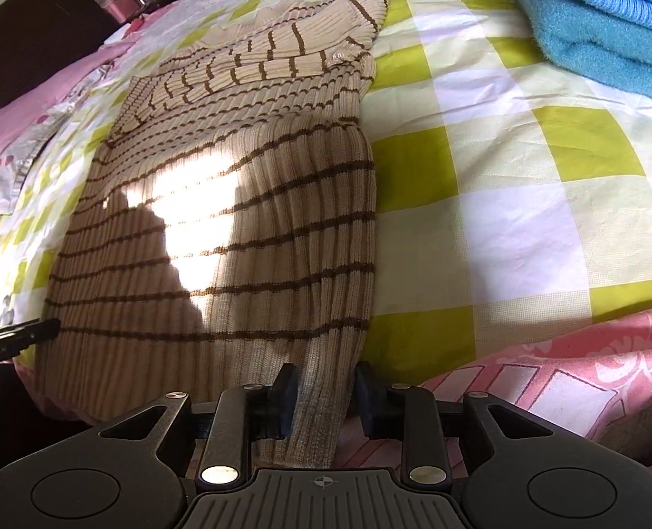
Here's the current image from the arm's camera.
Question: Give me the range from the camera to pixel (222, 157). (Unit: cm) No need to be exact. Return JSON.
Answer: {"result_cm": 23}

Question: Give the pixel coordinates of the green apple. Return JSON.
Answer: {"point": null}

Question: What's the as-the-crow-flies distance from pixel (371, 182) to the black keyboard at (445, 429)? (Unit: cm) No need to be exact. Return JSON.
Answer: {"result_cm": null}

